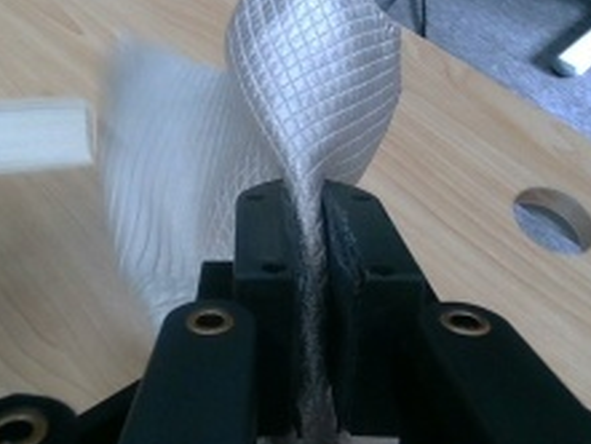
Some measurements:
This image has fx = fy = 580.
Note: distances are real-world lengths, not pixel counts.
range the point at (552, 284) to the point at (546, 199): 0.063 m
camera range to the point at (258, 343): 0.080 m
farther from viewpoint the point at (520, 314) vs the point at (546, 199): The point at (546, 199)
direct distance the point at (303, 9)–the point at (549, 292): 0.255 m
